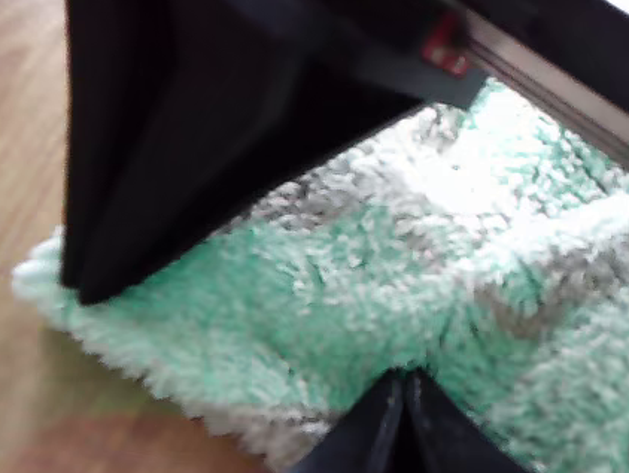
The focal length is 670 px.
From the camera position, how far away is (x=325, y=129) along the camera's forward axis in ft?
0.436

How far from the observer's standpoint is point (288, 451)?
0.417 ft

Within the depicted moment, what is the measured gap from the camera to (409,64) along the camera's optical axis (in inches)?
3.67

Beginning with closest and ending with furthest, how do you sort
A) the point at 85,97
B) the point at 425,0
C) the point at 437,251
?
the point at 425,0 → the point at 85,97 → the point at 437,251

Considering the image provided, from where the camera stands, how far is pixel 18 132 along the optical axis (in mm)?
189

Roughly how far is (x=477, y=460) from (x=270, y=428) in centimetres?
4.8

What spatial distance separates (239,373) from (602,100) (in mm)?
83

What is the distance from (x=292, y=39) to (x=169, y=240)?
6.5cm

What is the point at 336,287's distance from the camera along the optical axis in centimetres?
13.9

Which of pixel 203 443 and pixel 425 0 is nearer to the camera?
pixel 425 0

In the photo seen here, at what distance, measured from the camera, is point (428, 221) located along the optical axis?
0.147 meters

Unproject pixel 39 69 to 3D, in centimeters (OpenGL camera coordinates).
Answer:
(-7.7, 4.7, -20.2)

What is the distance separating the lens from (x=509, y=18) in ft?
0.277

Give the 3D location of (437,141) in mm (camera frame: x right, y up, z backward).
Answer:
(30, 24, -164)

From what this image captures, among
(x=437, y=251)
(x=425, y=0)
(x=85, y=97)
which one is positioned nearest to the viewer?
(x=425, y=0)

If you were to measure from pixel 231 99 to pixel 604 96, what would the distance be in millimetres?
52

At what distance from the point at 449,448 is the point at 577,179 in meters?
0.083

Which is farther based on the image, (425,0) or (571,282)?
(571,282)

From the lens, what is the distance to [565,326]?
13.1 cm

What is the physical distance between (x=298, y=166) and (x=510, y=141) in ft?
0.194

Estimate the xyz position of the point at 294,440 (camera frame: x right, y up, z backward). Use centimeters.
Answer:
(-0.4, -3.8, -12.6)

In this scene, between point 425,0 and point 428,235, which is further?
point 428,235

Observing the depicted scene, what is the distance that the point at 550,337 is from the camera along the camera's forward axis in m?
0.130
